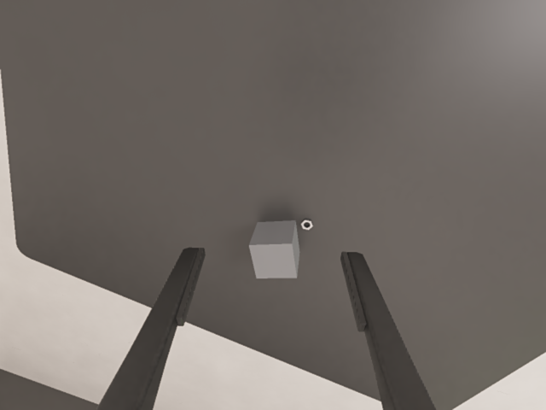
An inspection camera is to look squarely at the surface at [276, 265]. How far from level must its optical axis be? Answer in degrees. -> 90 deg
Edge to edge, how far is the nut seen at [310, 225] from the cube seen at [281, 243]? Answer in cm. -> 0.6 centimetres
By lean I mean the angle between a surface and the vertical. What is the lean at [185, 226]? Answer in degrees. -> 90 deg
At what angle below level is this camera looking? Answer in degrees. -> 60 deg
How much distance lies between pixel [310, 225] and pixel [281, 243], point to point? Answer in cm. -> 4.1 centimetres
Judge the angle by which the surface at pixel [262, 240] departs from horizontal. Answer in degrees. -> 89 deg
